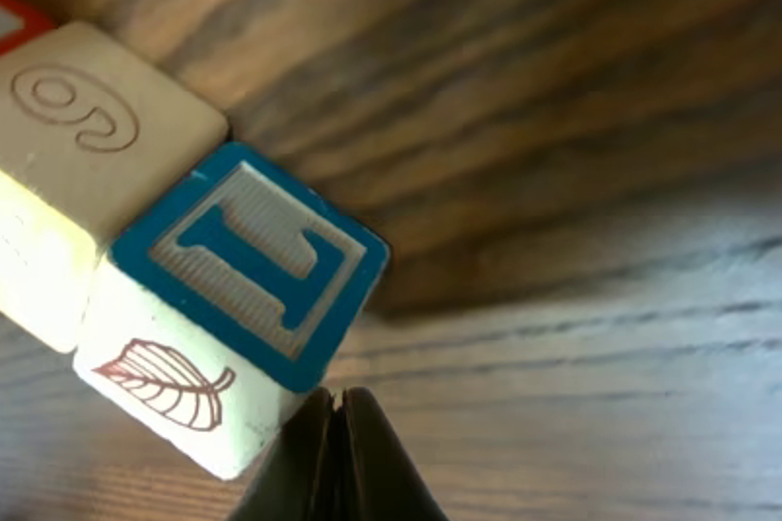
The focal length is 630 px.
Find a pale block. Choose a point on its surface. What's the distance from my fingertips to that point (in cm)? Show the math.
Where the fingertips would meet: pixel (331, 421), depth ≈ 9.5 cm
Pale block: pixel (236, 277), depth ≈ 8.1 cm
Forward = object depth − fingertip depth = 8.1 − 9.5 = -1.4 cm
Right of the fingertips ≈ -1.2 cm
Down from the fingertips ≈ -2.4 cm
Straight-line distance = √(forward² + right² + down²) = √((-1.4)² + (-1.2)² + (-2.4)²) = 3.0 cm
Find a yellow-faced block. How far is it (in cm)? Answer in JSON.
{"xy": [55, 140], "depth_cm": 8.1}
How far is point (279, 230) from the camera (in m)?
0.088
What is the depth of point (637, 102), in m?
0.069
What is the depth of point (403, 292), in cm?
10.0
